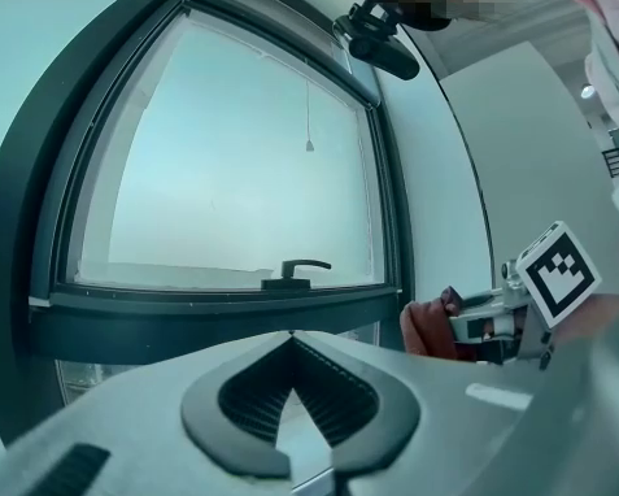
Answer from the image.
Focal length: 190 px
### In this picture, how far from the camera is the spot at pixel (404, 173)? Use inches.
About 27.8 inches.

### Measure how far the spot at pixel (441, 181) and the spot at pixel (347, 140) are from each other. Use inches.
About 14.6 inches.

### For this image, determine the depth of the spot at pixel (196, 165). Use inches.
The spot at pixel (196, 165) sits about 13.0 inches away.

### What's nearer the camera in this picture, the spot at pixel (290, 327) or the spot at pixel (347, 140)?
Closer: the spot at pixel (290, 327)

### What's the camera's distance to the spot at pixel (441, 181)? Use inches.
It's 24.1 inches away.

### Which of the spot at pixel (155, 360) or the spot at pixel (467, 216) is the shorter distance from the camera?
The spot at pixel (155, 360) is closer.

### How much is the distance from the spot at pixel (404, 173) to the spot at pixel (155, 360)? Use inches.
35.0 inches

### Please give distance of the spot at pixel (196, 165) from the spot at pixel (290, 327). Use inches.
Just about 14.5 inches.

